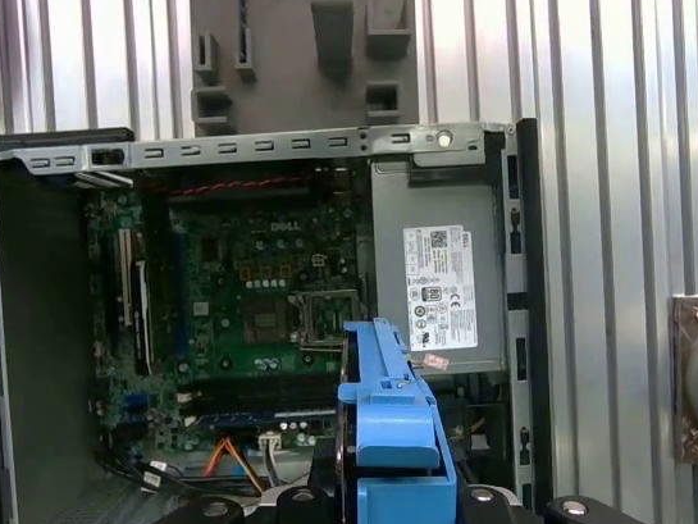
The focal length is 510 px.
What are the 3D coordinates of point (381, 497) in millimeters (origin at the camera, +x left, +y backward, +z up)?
(-7, -109, -51)

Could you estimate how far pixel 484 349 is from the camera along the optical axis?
1.050 ft

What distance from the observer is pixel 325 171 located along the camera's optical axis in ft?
1.145

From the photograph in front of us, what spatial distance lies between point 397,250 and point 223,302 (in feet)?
0.673

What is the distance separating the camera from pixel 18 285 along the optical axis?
1.098 ft

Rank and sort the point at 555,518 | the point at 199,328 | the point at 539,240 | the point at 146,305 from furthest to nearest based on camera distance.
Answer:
the point at 199,328
the point at 146,305
the point at 539,240
the point at 555,518

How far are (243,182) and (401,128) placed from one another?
0.102 metres

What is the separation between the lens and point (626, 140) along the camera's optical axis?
481mm

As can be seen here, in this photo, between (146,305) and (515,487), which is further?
(146,305)

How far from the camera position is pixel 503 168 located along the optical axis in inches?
12.23

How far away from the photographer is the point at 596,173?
481 millimetres

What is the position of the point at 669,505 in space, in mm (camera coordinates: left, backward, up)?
(-311, -485, -236)

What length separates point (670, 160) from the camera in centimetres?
48.2

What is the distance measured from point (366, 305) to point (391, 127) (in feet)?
0.593

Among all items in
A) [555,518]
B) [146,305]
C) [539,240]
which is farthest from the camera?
[146,305]

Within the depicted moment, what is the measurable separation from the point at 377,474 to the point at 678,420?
19.32 inches

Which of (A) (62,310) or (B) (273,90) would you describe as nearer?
(A) (62,310)

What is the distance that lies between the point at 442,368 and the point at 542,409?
65 mm

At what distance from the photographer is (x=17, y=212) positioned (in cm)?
34.0

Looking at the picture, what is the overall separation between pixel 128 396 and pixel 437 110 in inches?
15.21

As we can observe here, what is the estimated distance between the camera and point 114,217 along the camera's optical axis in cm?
45.9

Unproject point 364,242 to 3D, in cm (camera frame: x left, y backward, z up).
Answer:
(-1.4, -46.0, 1.7)

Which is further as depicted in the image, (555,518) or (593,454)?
(593,454)
